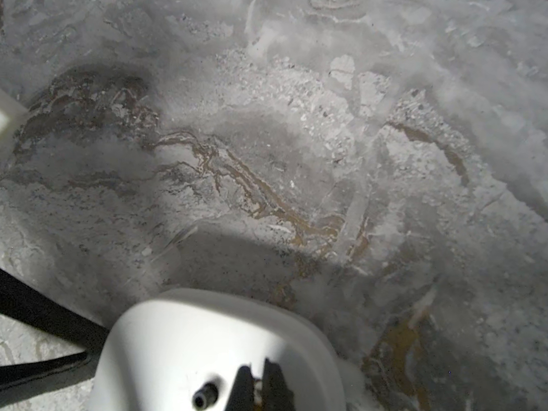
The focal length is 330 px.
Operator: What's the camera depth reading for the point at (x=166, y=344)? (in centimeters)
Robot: 11.6cm
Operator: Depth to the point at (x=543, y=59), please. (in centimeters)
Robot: 13.7cm
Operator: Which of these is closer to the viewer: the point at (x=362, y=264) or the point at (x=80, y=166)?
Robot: The point at (x=362, y=264)
